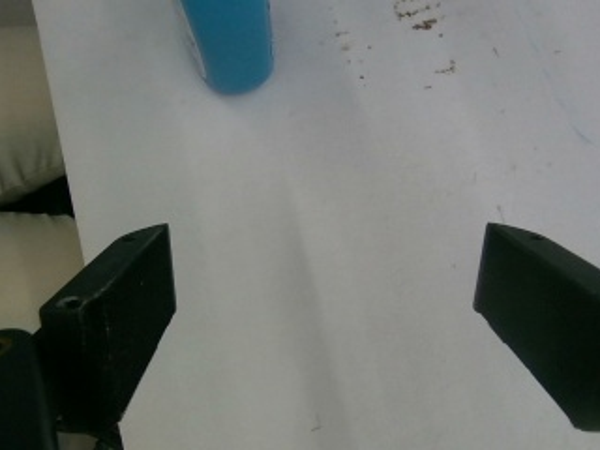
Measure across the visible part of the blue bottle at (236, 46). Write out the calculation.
Actual size ≈ 4.2 cm
Edge pixels: (190, 46), (270, 46)
Size in pixels = 270 - 190 = 80 px
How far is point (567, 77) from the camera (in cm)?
25.4
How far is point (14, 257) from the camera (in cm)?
34.4
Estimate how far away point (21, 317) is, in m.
0.326
